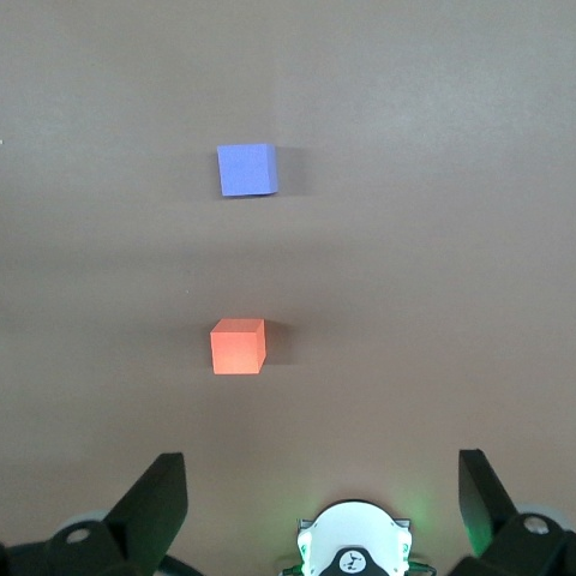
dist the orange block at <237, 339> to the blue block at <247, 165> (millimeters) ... 229
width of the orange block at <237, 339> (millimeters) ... 71
